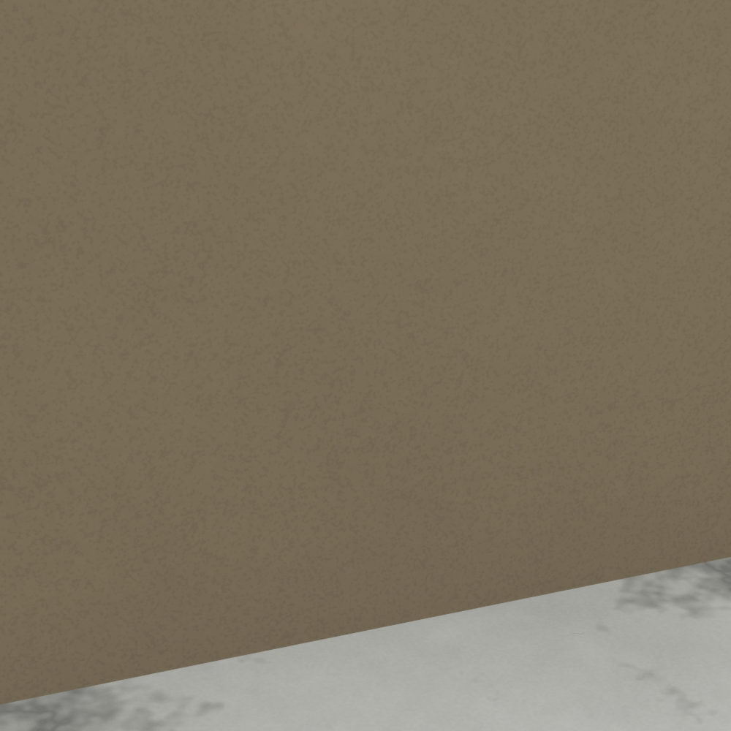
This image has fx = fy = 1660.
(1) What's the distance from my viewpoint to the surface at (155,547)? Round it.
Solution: Roughly 0.34 m.
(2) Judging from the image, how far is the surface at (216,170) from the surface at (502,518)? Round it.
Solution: Roughly 0.11 m.
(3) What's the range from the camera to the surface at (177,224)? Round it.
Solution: Roughly 0.31 m.
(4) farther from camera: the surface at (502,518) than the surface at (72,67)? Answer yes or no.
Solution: Yes.
